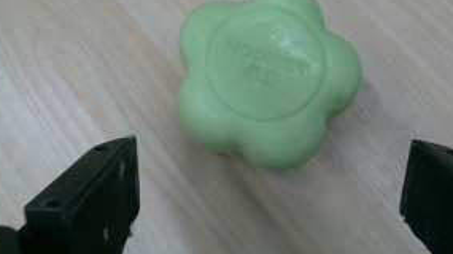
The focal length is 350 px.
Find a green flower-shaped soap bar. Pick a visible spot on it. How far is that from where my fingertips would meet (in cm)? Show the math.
Where the fingertips would meet: pixel (263, 150), depth ~ 11.2 cm
Green flower-shaped soap bar: pixel (272, 80), depth ~ 11.1 cm
Ahead = object depth - fingertip depth = 11.1 - 11.2 = -0.1 cm
Right of the fingertips ~ 0.3 cm
Down from the fingertips ~ -2.2 cm
Total distance = sqrt(ahead**2 + right**2 + down**2) = sqrt((-0.1)**2 + 0.3**2 + (-2.2)**2) = 2.2 cm
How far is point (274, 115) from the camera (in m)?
0.109
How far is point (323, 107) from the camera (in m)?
0.111
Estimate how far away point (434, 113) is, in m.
0.146
